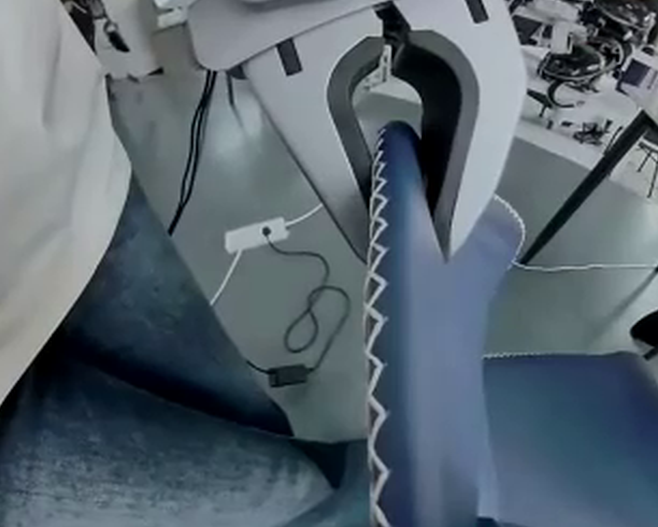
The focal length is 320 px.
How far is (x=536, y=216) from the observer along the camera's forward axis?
1.30 meters

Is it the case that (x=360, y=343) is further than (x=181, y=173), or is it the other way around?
(x=181, y=173)

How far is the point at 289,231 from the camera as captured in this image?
141.0 cm

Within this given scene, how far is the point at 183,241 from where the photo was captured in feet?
4.86

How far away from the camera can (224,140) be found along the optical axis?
6.751 ft

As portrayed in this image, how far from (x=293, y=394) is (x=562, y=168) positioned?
5.861 feet

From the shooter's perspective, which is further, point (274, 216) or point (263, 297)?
point (274, 216)

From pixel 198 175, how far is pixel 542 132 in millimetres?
2339

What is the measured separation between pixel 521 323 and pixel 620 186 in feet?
4.40

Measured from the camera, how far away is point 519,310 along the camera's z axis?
1005 millimetres

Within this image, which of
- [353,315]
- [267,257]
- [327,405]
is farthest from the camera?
[267,257]

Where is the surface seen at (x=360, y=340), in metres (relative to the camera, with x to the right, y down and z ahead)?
(0.092, 0.242, 1.029)

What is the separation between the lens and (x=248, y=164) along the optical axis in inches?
71.40

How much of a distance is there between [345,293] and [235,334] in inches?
15.41

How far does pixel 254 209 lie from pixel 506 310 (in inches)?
44.54

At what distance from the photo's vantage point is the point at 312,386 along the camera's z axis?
95.2cm

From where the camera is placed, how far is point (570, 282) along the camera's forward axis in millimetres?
1046

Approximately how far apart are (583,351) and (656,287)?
61.5cm

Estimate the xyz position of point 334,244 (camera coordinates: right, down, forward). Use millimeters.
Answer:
(20, -75, 1329)

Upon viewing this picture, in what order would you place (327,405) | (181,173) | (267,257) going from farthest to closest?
(181,173)
(267,257)
(327,405)

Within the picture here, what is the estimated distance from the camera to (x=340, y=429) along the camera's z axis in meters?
0.85

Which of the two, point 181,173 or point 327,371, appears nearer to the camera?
point 327,371

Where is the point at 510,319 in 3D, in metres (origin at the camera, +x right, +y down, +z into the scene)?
(0.614, 0.170, 0.991)
